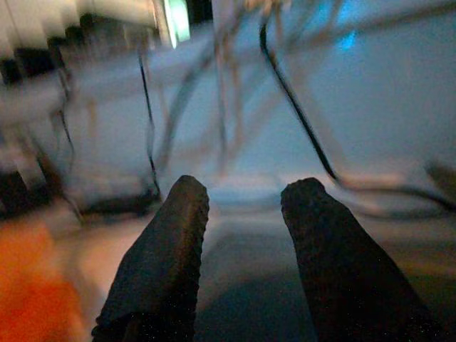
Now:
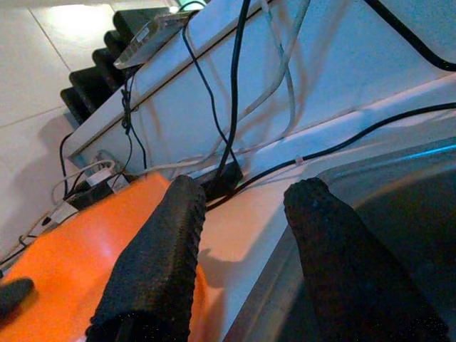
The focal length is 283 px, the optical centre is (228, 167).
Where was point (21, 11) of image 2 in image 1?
out of view
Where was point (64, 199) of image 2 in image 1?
out of view
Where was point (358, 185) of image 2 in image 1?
[253, 258]
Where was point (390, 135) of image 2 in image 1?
hidden
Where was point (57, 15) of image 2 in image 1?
out of view
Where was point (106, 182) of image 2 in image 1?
[19, 171]
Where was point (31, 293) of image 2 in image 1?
out of view
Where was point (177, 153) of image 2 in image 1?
[107, 165]
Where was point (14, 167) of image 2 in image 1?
out of view
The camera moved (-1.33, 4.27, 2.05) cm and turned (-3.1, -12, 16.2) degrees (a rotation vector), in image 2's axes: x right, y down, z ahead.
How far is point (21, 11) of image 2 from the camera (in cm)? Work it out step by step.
Match in image 1: out of view, so can't triangulate
Estimated depth: about 76.5 cm
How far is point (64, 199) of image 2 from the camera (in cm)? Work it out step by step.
Match in image 1: out of view, so can't triangulate
Estimated depth: about 60.7 cm
